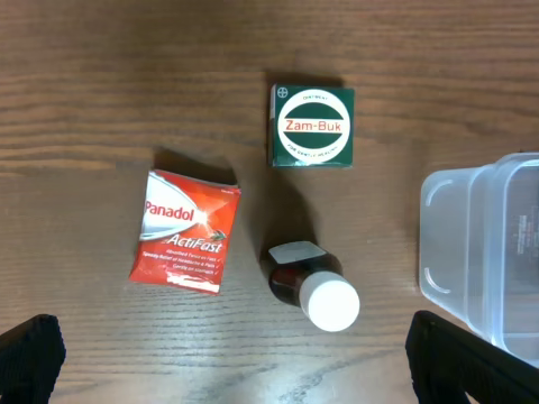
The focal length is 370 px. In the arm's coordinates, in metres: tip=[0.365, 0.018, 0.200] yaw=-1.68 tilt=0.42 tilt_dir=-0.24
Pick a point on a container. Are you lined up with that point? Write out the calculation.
Container: pixel (484, 214)
Spot straight below the gripper: (210, 239)
Gap right in the picture ≈ 0.171 m
Gap up in the picture ≈ 0.022 m
Picture right, in the arm's axes = (cos(yaw), sin(yaw)) = (cos(-1.68), sin(-1.68)) = (-0.109, -0.994)
Picture up, in the arm's axes = (-sin(yaw), cos(yaw)) = (0.994, -0.109)
Move = gap right × picture right + gap up × picture up = 0.171 × (-0.109, -0.994) + 0.022 × (0.994, -0.109) = (0.003, -0.172) m
Goal = tip + move = (0.365, 0.018) + (0.003, -0.172) = (0.368, -0.154) m
Length of the move = √(0.003² + (-0.172)²) = 0.172 m
Lined up (within 0.02 m)? 0.172 ≥ 0.02, so no
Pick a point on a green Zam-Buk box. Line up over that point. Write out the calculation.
Green Zam-Buk box: pixel (311, 110)
Spot straight below the gripper: (210, 239)
Gap right in the picture ≈ 0.076 m
Gap up in the picture ≈ 0.098 m
Picture right, in the arm's axes = (cos(yaw), sin(yaw)) = (cos(-1.68), sin(-1.68)) = (-0.109, -0.994)
Picture up, in the arm's axes = (-sin(yaw), cos(yaw)) = (0.994, -0.109)
Move = gap right × picture right + gap up × picture up = 0.076 × (-0.109, -0.994) + 0.098 × (0.994, -0.109) = (0.089, -0.086) m
Goal = tip + move = (0.365, 0.018) + (0.089, -0.086) = (0.454, -0.068) m
Length of the move = √(0.089² + (-0.086)²) = 0.124 m
Lined up already (within 0.02 m)? 0.124 ≥ 0.02, so no
